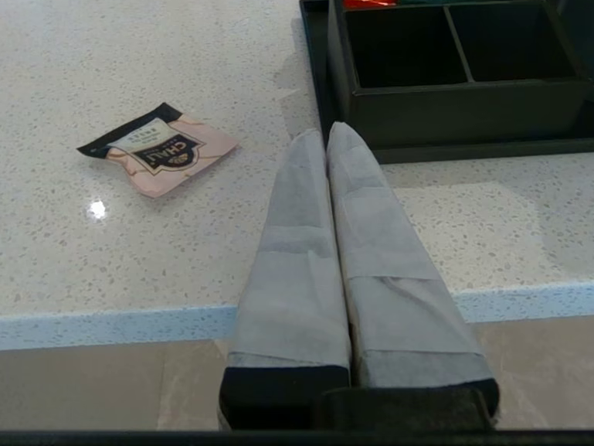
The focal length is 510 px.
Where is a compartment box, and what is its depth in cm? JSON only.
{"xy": [458, 72], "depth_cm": 35.4}
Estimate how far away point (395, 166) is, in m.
0.374
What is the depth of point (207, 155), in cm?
38.1
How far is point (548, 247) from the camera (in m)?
0.321
